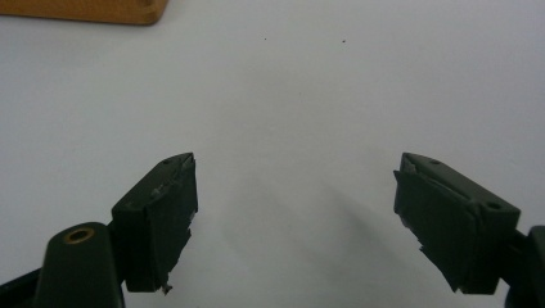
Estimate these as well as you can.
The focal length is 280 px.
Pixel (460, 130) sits 14.9 cm from the camera.
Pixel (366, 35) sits 18.0 cm from the camera.
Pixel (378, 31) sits 18.3 cm from the camera.
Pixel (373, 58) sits 17.0 cm from the camera.
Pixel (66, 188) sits 12.3 cm from the camera.
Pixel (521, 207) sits 13.0 cm from the camera.
